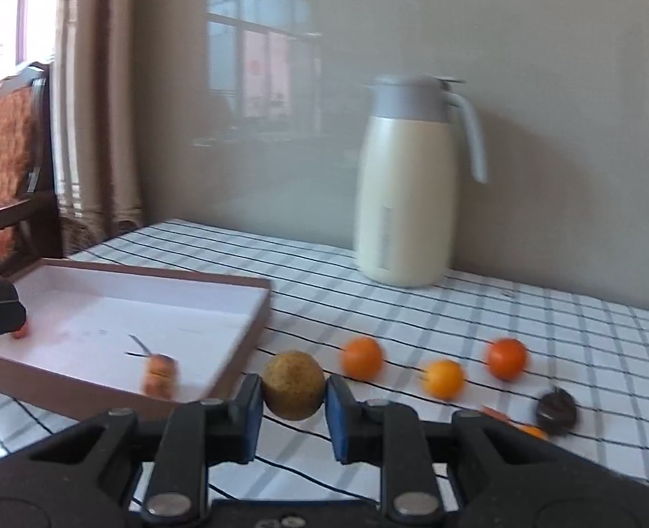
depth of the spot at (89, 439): 0.073 metres
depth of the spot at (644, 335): 0.435 metres
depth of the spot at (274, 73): 0.682 metres
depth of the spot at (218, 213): 0.819 metres
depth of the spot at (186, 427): 0.080 metres
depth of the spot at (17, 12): 1.095 metres
